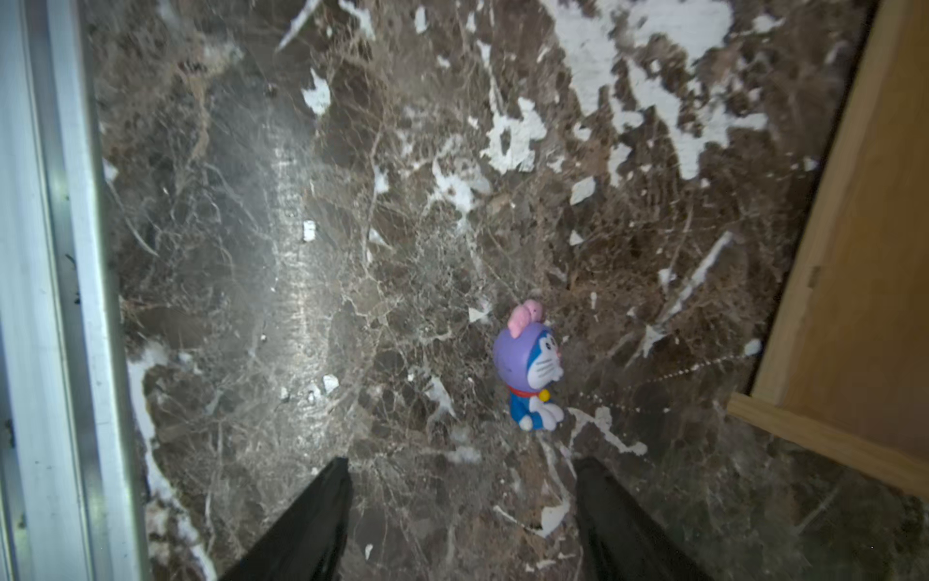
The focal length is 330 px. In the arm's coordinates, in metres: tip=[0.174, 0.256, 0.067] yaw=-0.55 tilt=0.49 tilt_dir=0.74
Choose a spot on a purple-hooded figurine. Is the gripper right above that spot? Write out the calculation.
Purple-hooded figurine: at (530, 375)
Where the gripper would land: (445, 406)
Gap right in the image: about 0.031 m
Gap up in the image: about 0.020 m
Image right, in the arm's axes = (cos(yaw), sin(yaw)) = (cos(-0.55), sin(-0.55)) = (0.853, -0.523)
Image up, in the arm's axes = (-sin(yaw), cos(yaw)) = (0.523, 0.853)
Move = gap right * image right + gap up * image up = 0.031 * (0.853, -0.523) + 0.020 * (0.523, 0.853) = (0.037, 0.001) m
Target = tip + move = (0.174, 0.256) + (0.037, 0.001) = (0.211, 0.257) m
Distance to move = sqrt(0.037^2 + 0.001^2) = 0.037 m
Lined up (within 0.02 m)? 0.037 >= 0.02, so no
